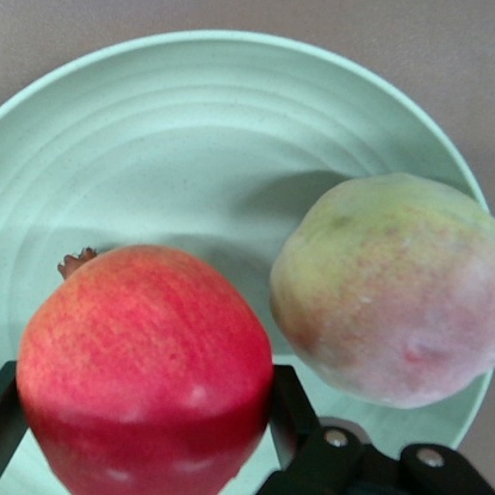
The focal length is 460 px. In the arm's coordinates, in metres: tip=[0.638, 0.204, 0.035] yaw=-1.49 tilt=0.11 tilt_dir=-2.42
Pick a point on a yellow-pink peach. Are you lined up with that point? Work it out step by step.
Yellow-pink peach: at (402, 286)
Where the gripper would land: (153, 378)
Error right in the picture ≈ 0.072 m
Error up in the picture ≈ 0.042 m
Picture right, in the arm's axes = (cos(yaw), sin(yaw)) = (cos(-1.49), sin(-1.49)) = (0.081, -0.997)
Picture up, in the arm's axes = (-sin(yaw), cos(yaw)) = (0.997, 0.081)
Move = error right × picture right + error up × picture up = 0.072 × (0.081, -0.997) + 0.042 × (0.997, 0.081) = (0.048, -0.068) m
Goal = tip + move = (0.638, 0.204) + (0.048, -0.068) = (0.686, 0.136) m
Length of the move = √(0.048² + (-0.068)²) = 0.083 m
Lined up (within 0.02 m)? 0.083 ≥ 0.02, so no
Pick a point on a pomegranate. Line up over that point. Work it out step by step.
Pomegranate: at (147, 358)
Where the gripper would land: (153, 378)
Error right in the picture ≈ -0.002 m
Error up in the picture ≈ 0.029 m
Picture right, in the arm's axes = (cos(yaw), sin(yaw)) = (cos(-1.49), sin(-1.49)) = (0.081, -0.997)
Picture up, in the arm's axes = (-sin(yaw), cos(yaw)) = (0.997, 0.081)
Move = error right × picture right + error up × picture up = -0.002 × (0.081, -0.997) + 0.029 × (0.997, 0.081) = (0.029, 0.004) m
Goal = tip + move = (0.638, 0.204) + (0.029, 0.004) = (0.667, 0.208) m
Length of the move = √(0.029² + 0.004²) = 0.029 m
Lined up before the move (within 0.02 m)? 0.029 ≥ 0.02, so no
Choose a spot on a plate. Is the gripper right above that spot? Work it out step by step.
Plate: at (159, 125)
Where the gripper would land: (153, 378)
Error right in the picture ≈ 0.004 m
Error up in the picture ≈ 0.087 m
Picture right, in the arm's axes = (cos(yaw), sin(yaw)) = (cos(-1.49), sin(-1.49)) = (0.081, -0.997)
Picture up, in the arm's axes = (-sin(yaw), cos(yaw)) = (0.997, 0.081)
Move = error right × picture right + error up × picture up = 0.004 × (0.081, -0.997) + 0.087 × (0.997, 0.081) = (0.087, 0.003) m
Goal = tip + move = (0.638, 0.204) + (0.087, 0.003) = (0.725, 0.207) m
Length of the move = √(0.087² + 0.003²) = 0.087 m
Lined up (within 0.02 m)? 0.087 ≥ 0.02, so no
